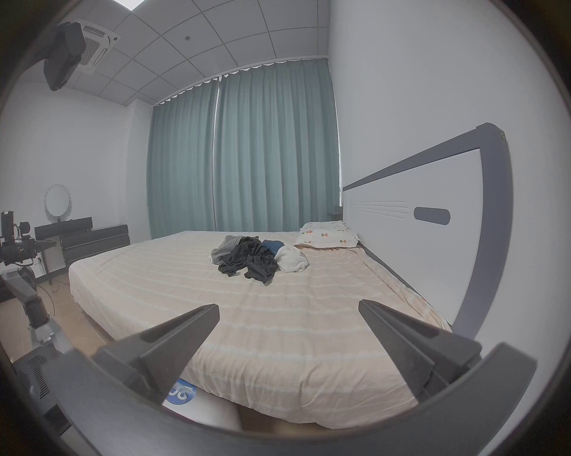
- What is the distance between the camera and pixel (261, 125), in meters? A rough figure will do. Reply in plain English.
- It's about 1.8 metres away.
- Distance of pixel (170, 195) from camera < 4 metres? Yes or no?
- yes
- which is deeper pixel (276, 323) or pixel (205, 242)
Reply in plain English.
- Pixel (205, 242) is further.
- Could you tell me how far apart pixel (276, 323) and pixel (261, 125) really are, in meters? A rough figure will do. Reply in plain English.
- Approximately 2.2 metres.
